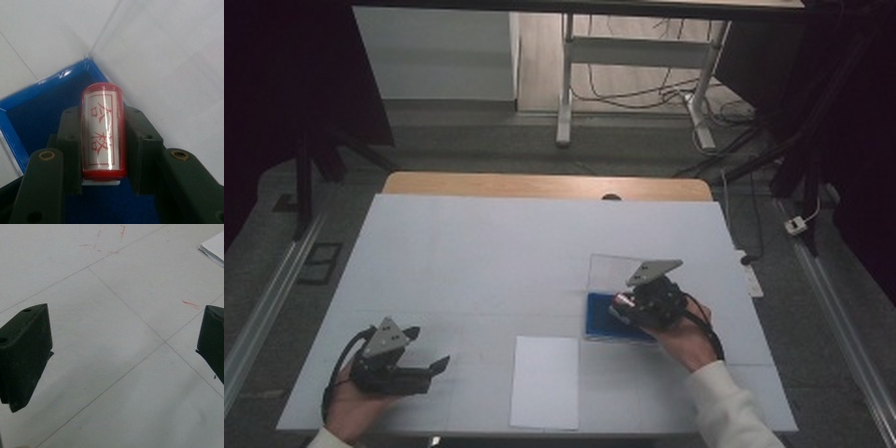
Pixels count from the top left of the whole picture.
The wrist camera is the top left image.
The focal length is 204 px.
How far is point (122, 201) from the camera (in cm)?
12.3
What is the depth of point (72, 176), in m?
0.077
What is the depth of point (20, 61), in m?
0.171
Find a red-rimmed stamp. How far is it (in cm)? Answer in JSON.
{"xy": [100, 134], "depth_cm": 8.8}
